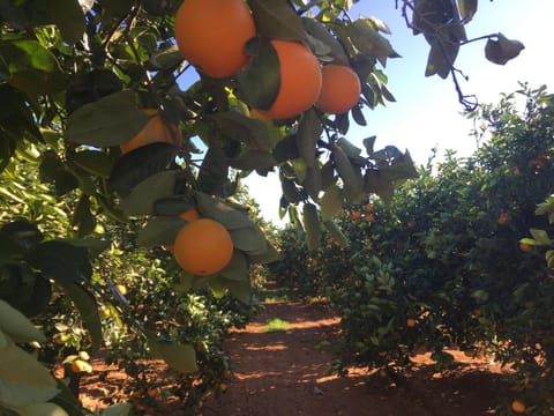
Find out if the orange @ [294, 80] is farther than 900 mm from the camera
No.
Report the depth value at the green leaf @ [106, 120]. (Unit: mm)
613 mm.
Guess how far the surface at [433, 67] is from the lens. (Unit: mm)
780 mm.
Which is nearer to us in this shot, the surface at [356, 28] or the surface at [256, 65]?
The surface at [256, 65].
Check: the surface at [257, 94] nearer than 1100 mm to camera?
Yes.
